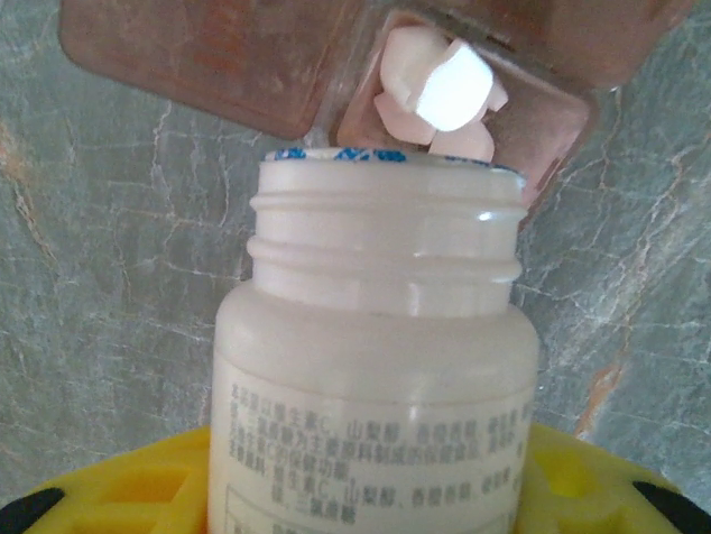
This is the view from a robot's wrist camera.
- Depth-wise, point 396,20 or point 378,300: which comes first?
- point 378,300
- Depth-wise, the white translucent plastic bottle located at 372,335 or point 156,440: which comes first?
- the white translucent plastic bottle located at 372,335
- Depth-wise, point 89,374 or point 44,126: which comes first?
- point 44,126
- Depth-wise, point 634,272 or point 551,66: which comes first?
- point 551,66
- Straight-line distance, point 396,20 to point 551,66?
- approximately 26 millimeters
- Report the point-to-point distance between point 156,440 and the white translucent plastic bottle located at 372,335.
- approximately 134 millimeters
